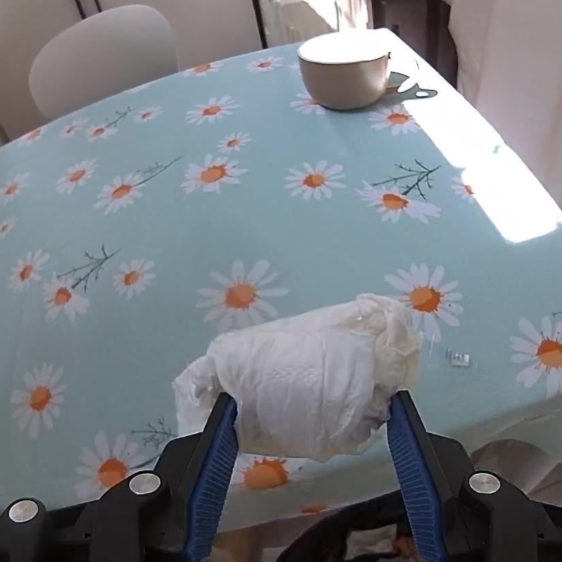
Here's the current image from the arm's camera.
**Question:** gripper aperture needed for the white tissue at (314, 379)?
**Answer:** roughly 4.4 centimeters

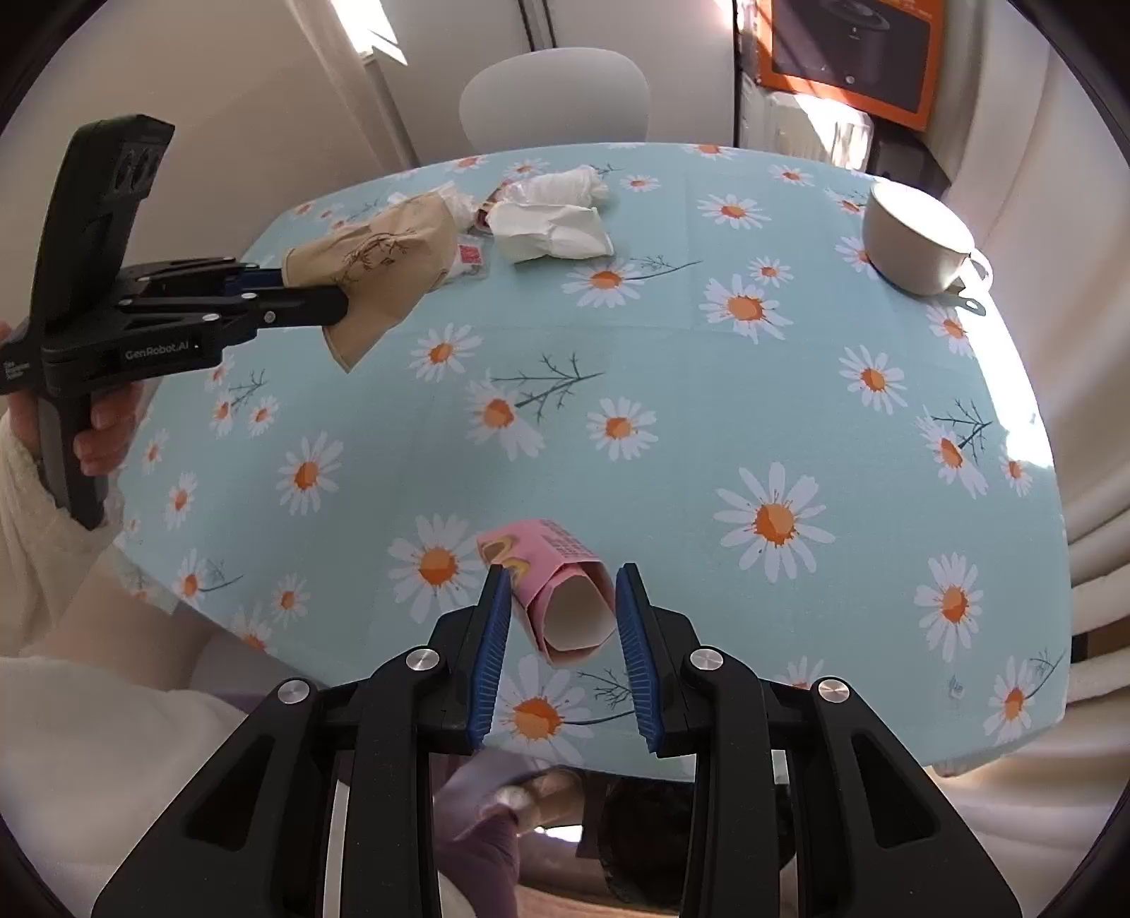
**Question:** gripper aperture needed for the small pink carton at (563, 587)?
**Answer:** roughly 2.7 centimeters

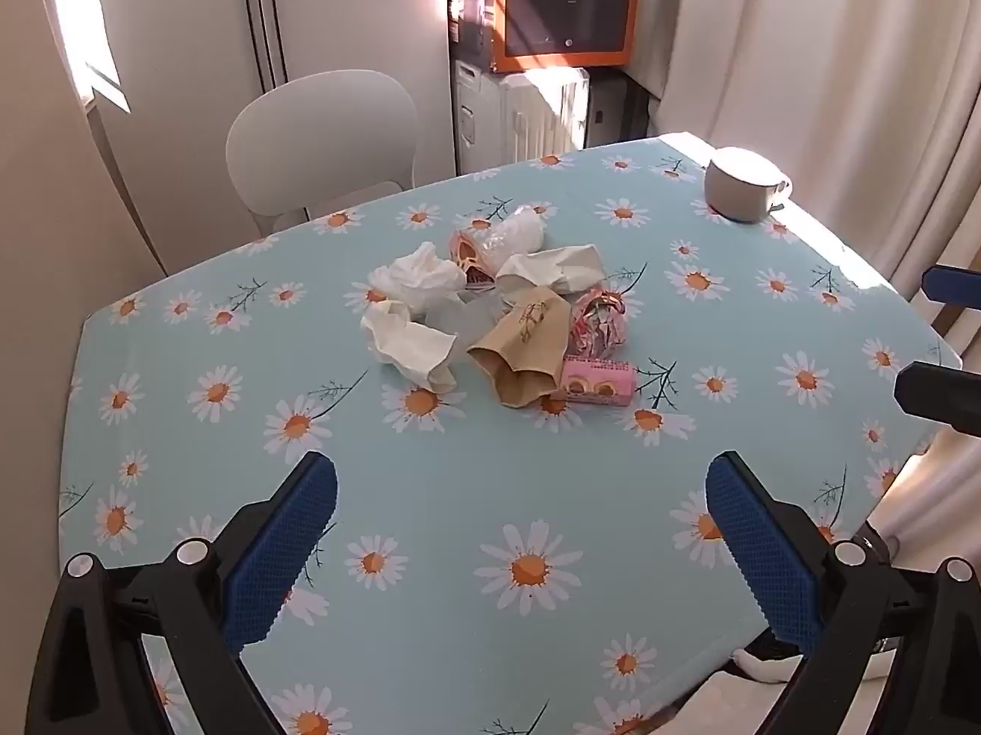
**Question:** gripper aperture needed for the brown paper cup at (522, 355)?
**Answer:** roughly 6.1 centimeters

